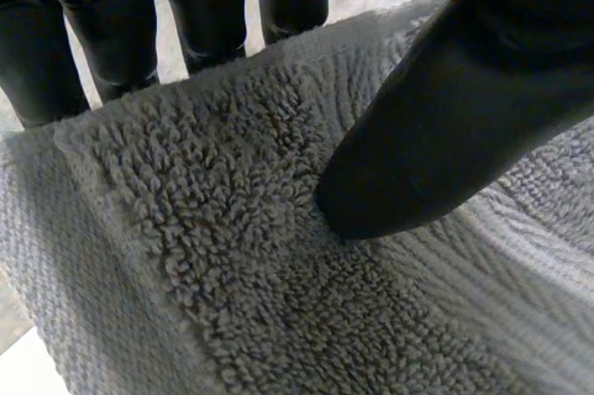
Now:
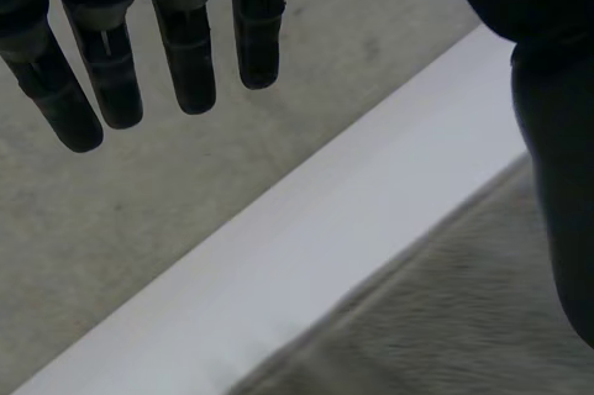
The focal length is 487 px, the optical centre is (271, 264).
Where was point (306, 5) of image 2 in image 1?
out of view
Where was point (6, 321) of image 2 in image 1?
out of view
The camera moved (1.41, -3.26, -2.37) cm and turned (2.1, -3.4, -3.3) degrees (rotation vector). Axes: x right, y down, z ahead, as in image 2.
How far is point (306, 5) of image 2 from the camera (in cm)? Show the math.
In image 1: out of view, so can't triangulate
Depth ~ 64.5 cm
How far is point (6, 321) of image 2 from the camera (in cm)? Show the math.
In image 1: out of view, so can't triangulate
Depth ~ 57.2 cm
